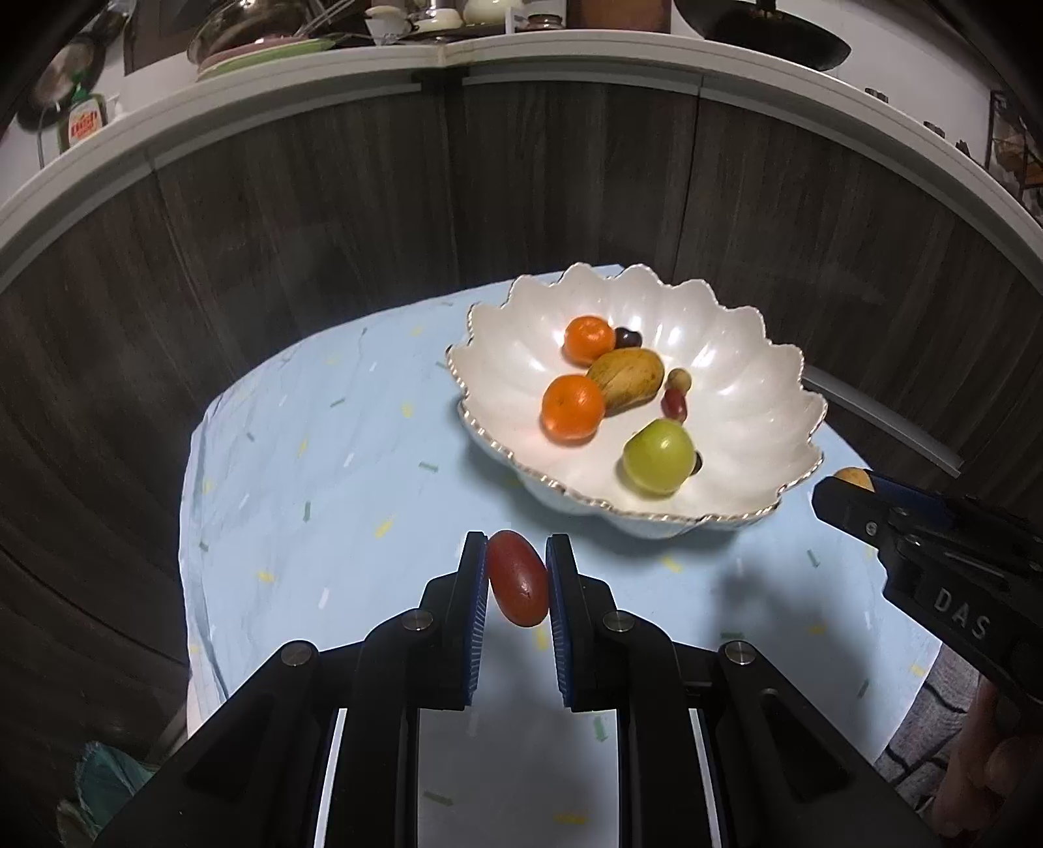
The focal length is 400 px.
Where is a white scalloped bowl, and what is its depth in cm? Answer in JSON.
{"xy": [751, 422], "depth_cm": 29.2}
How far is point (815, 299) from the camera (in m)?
0.382
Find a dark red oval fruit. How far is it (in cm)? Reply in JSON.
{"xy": [515, 569], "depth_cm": 10.9}
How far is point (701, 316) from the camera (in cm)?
34.4
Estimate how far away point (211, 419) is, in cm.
31.8
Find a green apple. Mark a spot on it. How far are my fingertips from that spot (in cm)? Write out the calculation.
Where the fingertips would meet: at (516, 547), depth: about 13.1 cm
Green apple: at (657, 454), depth: about 23.5 cm
Ahead = object depth - fingertip depth = 23.5 - 13.1 = 10.4 cm
Right of the fingertips: about 8.6 cm
Down from the fingertips: about -2.8 cm
Straight-line distance = sqrt(ahead^2 + right^2 + down^2) = sqrt(10.4^2 + 8.6^2 + (-2.8)^2) = 13.8 cm
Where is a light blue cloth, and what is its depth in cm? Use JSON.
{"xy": [338, 484], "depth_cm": 27.7}
